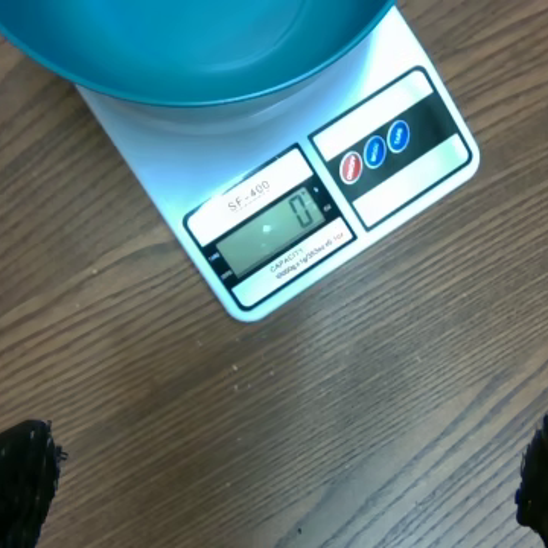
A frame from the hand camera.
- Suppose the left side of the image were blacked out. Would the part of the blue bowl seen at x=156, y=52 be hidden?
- yes
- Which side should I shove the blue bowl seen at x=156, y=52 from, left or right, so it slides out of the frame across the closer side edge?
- right
